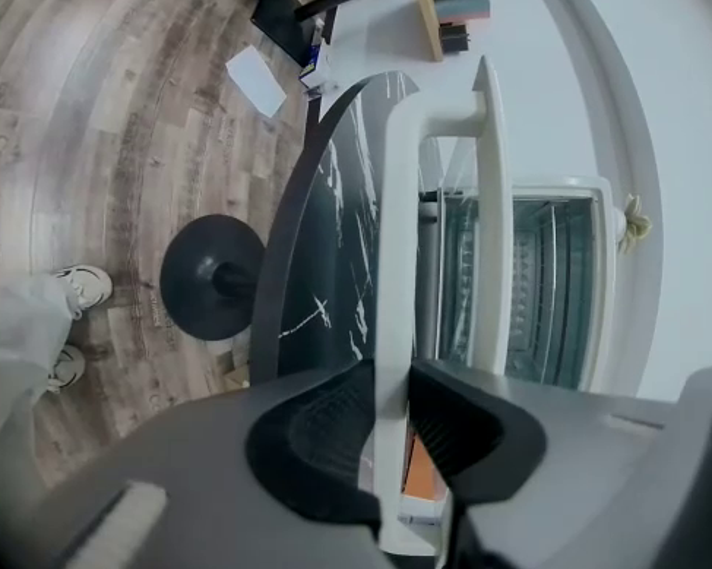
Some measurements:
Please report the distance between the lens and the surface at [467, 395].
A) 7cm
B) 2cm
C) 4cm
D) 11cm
A) 7cm
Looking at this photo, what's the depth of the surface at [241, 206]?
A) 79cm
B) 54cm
A) 79cm
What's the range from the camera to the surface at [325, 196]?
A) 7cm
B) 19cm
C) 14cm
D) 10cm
D) 10cm
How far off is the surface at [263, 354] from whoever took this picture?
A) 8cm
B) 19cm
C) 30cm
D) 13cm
A) 8cm
